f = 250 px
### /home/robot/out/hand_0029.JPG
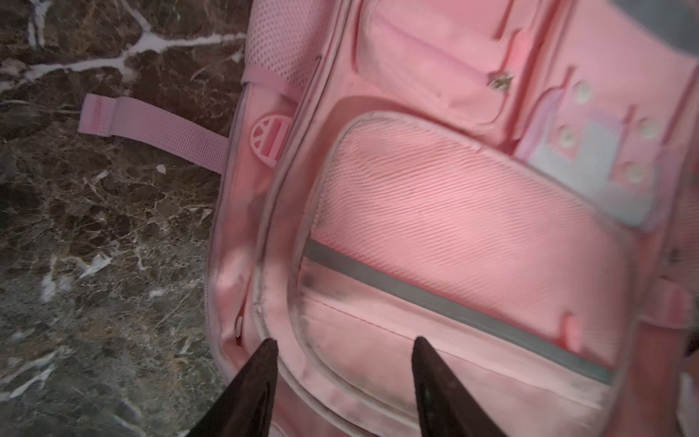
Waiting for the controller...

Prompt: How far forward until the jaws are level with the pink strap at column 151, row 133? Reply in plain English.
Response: About 11.7 cm along the axis.

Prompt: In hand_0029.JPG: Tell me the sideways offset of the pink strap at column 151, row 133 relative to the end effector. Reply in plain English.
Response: 13.3 cm left, approximately.

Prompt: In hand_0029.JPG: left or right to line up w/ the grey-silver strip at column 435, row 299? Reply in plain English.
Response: right

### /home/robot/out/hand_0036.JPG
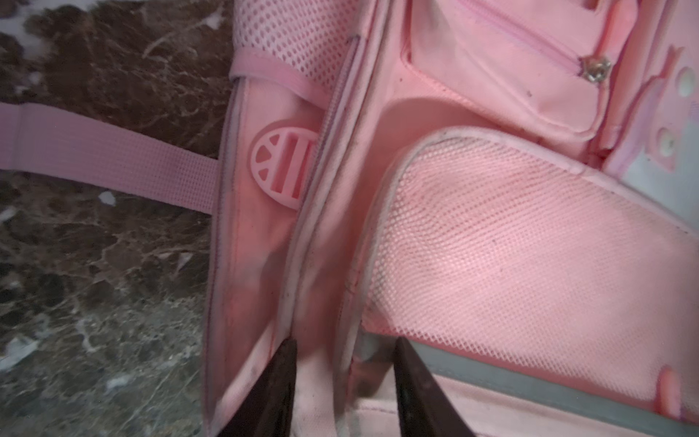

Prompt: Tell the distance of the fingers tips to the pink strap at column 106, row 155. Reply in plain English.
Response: My estimate: 13.5 cm.

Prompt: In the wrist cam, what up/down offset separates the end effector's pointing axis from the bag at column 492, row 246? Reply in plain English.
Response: Around 3.1 cm up, I think.

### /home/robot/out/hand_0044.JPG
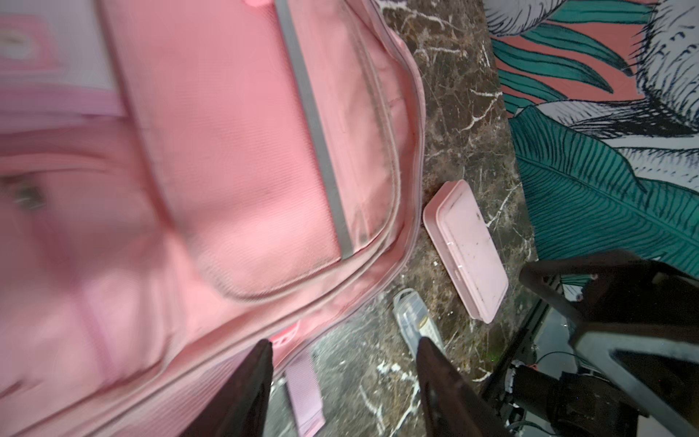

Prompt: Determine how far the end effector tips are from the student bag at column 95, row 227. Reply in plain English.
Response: 13.1 cm, roughly.

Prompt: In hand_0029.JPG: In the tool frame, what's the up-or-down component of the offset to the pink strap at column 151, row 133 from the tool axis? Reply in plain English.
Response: A correction of 5.6 cm up.

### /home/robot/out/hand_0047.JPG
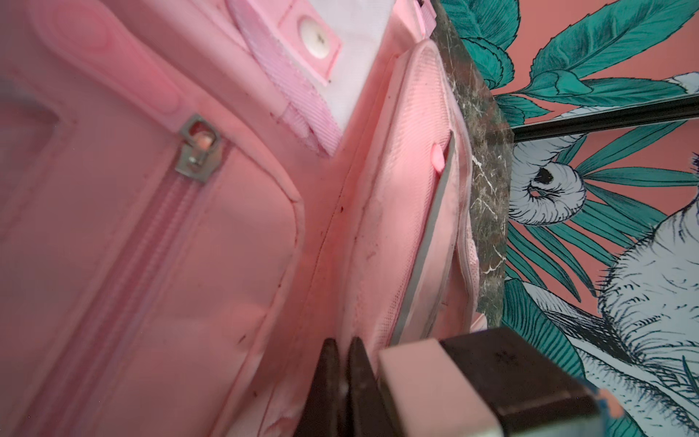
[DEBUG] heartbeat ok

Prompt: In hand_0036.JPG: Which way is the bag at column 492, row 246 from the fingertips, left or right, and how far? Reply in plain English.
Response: Something like 6.2 cm right.

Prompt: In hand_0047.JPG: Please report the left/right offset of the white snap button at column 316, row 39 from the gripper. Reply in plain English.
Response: Estimate: 0.8 cm left.

